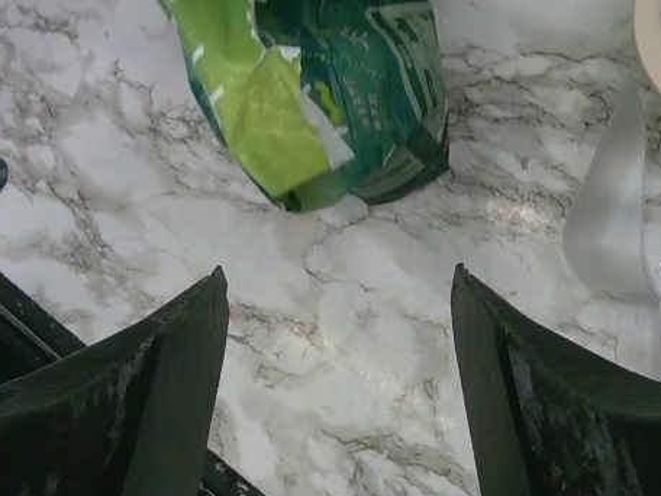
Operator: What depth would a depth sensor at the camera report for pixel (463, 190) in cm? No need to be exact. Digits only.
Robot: 36
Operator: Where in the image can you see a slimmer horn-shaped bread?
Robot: no slimmer horn-shaped bread in this image
